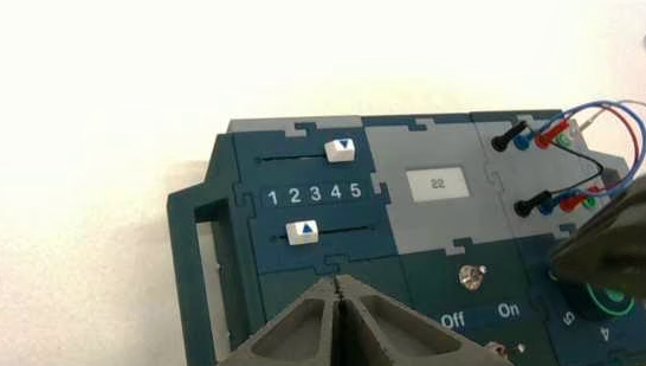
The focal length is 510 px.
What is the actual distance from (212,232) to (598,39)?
55.7cm

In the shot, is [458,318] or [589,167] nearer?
[458,318]

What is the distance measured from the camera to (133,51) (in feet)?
1.465

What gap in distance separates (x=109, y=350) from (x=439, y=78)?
40.8 centimetres

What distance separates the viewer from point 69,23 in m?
0.438

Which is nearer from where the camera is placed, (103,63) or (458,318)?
(458,318)

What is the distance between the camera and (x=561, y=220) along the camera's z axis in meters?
0.411

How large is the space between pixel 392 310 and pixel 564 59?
2.019 feet

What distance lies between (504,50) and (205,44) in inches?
13.46

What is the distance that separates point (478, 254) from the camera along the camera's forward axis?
1.226 feet

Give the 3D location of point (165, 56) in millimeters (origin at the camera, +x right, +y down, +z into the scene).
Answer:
(-140, -112, 455)

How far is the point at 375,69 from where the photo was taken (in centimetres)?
52.8

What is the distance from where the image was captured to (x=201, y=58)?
0.466m

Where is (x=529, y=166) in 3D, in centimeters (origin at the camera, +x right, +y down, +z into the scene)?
(16.7, -1.3, 42.4)

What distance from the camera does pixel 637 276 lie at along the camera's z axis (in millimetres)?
275

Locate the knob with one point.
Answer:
[614, 305]

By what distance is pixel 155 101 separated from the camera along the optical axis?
1.423ft

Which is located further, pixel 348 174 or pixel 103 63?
pixel 103 63
